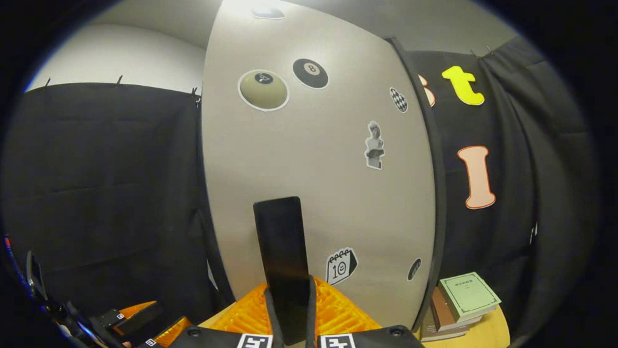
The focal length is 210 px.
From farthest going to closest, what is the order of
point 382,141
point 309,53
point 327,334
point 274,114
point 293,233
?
point 382,141 → point 309,53 → point 274,114 → point 293,233 → point 327,334

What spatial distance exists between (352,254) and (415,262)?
0.179m

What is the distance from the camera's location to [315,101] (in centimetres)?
18.5

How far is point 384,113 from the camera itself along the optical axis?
0.810 feet

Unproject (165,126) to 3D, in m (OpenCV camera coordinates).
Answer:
(-0.606, -0.253, 0.676)

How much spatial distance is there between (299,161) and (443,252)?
2.812ft

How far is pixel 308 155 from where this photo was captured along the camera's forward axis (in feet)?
0.575

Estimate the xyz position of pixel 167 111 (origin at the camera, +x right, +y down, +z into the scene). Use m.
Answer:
(-0.630, -0.350, 0.701)

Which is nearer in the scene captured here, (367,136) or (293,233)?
(293,233)

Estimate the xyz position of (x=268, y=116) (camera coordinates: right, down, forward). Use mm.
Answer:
(-33, -55, 158)

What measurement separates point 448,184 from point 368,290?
0.681m

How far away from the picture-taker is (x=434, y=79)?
27.03 inches

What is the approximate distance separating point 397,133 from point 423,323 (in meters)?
0.670

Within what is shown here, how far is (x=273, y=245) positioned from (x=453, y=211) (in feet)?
2.726

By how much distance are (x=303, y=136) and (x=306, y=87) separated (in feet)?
0.197

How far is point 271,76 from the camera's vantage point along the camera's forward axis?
0.536 feet

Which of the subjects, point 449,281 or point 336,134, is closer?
point 336,134

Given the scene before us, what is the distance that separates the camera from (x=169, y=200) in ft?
2.139

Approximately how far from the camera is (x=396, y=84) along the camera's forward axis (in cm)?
28.5

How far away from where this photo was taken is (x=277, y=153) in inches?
6.32

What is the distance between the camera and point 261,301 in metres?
0.093

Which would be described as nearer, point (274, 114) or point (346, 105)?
point (274, 114)

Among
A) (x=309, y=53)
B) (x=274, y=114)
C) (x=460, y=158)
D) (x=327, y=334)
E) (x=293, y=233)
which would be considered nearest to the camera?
(x=327, y=334)
